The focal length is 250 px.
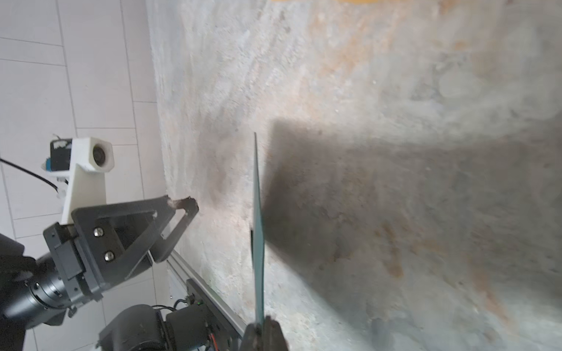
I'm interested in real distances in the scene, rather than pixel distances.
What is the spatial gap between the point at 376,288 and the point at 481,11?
13.9 centimetres

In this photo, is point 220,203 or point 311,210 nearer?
point 311,210

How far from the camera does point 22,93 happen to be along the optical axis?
1.584 feet

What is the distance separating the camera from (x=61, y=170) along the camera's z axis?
0.235m

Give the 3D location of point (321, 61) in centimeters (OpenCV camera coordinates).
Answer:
(2.7, -7.3, 18.0)

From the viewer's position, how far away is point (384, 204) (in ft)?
0.498

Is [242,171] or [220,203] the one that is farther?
[220,203]

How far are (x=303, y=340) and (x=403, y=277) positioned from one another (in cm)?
12.4

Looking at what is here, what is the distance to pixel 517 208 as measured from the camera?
4.23 inches

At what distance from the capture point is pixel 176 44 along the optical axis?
421 millimetres

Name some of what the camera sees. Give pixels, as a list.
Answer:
- envelope (257, 224)

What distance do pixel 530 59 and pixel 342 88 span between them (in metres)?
0.085

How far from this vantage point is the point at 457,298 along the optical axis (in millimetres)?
125

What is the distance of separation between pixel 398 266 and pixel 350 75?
0.111 metres

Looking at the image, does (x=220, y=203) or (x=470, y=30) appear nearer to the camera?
(x=470, y=30)

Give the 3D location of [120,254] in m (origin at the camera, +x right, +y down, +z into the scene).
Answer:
(-0.140, 0.064, 0.202)

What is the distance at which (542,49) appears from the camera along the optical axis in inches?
3.94

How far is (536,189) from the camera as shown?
10.3 cm
